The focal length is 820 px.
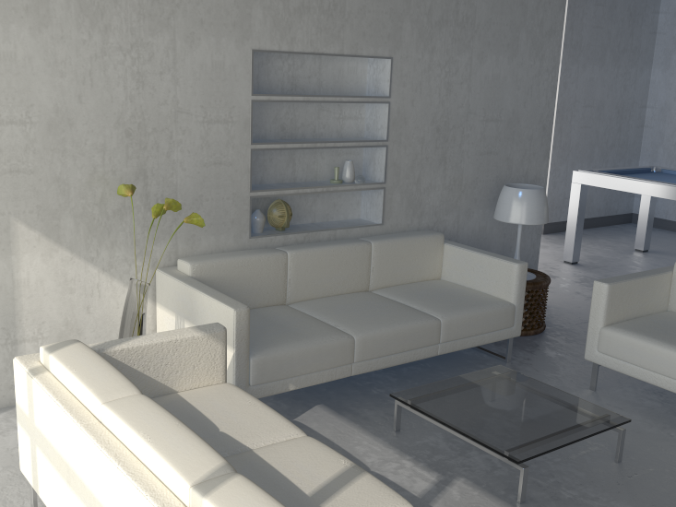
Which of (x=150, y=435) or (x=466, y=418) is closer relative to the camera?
(x=150, y=435)

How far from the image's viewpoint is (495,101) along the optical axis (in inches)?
210

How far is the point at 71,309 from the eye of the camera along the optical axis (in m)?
3.93

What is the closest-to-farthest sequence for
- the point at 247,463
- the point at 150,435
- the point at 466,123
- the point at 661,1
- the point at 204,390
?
the point at 150,435 < the point at 247,463 < the point at 204,390 < the point at 466,123 < the point at 661,1

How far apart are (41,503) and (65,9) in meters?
2.08

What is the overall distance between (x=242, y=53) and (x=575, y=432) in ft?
8.00

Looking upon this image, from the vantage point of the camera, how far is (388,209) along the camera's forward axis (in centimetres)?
498

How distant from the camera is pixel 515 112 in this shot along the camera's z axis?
5459 mm

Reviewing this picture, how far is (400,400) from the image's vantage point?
3.62m

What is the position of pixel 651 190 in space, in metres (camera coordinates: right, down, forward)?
(2.49, -0.50, 6.46)

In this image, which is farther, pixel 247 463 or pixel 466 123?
pixel 466 123

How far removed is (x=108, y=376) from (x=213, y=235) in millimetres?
1829

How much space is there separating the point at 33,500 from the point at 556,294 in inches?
169

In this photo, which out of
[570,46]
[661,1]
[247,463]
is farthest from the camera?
[661,1]

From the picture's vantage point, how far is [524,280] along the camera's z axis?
4.59m

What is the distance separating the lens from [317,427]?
3.75 metres

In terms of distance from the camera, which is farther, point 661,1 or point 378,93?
point 661,1

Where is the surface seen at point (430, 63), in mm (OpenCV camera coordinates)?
(554, -1142, 4933)

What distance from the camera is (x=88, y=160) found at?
3.83 m

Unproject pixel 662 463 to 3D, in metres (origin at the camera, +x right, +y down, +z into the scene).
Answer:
(1.42, 0.92, 3.52)

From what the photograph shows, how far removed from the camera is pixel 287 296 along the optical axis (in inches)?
173

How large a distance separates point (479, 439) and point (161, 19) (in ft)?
7.88

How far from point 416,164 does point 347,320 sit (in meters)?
1.35
